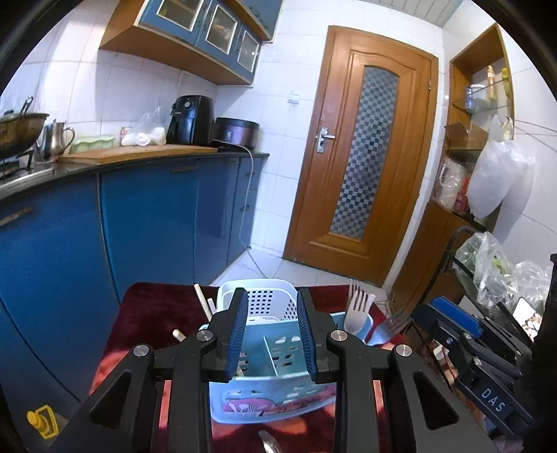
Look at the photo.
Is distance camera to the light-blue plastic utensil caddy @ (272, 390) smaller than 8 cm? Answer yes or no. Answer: No
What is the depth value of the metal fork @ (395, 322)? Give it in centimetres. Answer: Roughly 20.8 cm
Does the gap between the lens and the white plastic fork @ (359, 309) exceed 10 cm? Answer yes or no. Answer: Yes
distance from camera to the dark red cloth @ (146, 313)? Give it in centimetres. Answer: Roughly 33.1 cm
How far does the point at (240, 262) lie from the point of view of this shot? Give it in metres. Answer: Roughly 1.589 m
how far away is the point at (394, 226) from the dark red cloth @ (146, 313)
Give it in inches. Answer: Roughly 61.1 in
